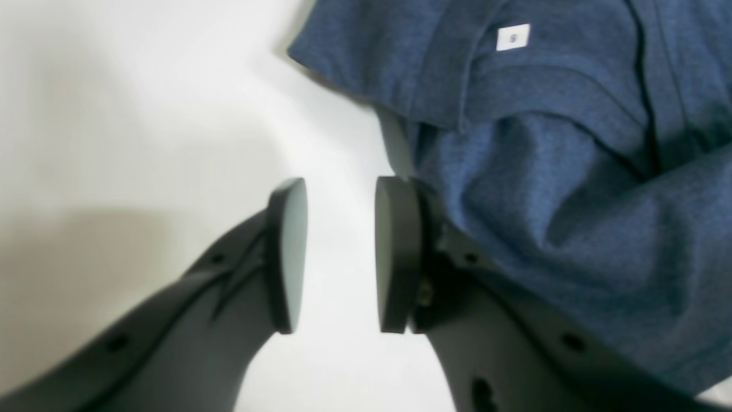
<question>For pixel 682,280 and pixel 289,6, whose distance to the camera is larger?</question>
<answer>I'd go with pixel 289,6.</answer>
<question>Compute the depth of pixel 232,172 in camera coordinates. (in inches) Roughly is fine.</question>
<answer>About 8 inches.</answer>
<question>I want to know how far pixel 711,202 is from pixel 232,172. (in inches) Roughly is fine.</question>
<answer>Somewhere around 9 inches.</answer>
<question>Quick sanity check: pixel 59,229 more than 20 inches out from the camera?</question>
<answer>no</answer>
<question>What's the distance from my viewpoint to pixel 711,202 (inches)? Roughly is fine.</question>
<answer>7 inches.</answer>
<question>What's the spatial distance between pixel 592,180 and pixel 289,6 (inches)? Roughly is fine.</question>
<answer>I get 8 inches.</answer>
